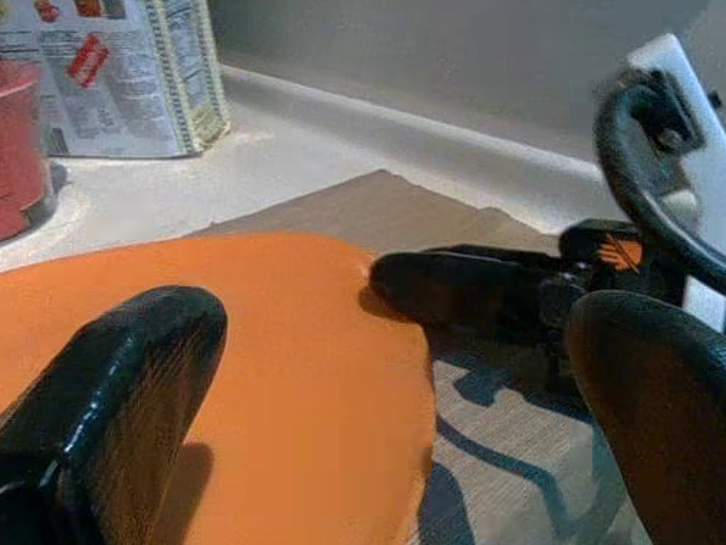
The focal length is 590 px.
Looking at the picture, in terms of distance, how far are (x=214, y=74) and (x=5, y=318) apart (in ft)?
0.92

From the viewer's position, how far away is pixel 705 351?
7.3 centimetres

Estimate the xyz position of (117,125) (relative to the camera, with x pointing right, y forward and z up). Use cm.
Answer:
(-18.0, 41.5, 10.8)

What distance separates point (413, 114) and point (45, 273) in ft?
0.82

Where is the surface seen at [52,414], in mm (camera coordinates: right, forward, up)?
(-33, 61, -15)

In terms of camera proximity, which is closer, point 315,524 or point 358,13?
point 315,524

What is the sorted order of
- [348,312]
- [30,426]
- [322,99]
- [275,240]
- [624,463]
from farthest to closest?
1. [322,99]
2. [275,240]
3. [348,312]
4. [624,463]
5. [30,426]

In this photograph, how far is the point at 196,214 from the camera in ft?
1.15

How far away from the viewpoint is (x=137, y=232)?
13.16 inches

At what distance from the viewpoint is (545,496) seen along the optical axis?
190 millimetres

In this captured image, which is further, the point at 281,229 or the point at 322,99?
the point at 322,99

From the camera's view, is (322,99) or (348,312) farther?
(322,99)

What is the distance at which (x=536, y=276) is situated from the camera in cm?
18.7

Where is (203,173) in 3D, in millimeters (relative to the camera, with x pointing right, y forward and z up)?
(-114, 410, 71)

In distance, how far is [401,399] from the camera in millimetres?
205

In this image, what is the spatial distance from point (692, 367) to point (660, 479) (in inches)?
0.70

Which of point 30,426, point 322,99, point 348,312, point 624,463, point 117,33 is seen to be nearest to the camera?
point 30,426

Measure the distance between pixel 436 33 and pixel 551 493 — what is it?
0.28 m

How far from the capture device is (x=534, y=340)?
19.5 cm

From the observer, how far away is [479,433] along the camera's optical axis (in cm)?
20.0

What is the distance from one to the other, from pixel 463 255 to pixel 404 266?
2.4 centimetres

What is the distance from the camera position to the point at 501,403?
0.692 feet

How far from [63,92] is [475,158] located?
0.963 ft
